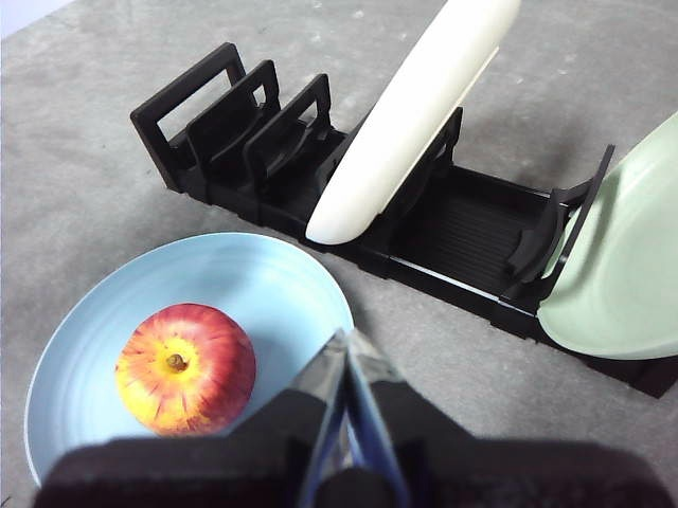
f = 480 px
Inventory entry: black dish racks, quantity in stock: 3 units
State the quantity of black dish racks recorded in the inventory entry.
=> 3 units
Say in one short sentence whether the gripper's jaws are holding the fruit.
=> The gripper's jaws are not holding the fruit.
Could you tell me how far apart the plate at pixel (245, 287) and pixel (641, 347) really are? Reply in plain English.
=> Just about 9.8 inches.
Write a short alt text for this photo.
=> Gripper near an apple on a blue plate, beside a dish rack
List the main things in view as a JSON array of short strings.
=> ["apple", "blue plate", "black rack", "white dish", "pale green dish", "gripper", "grey surface"]
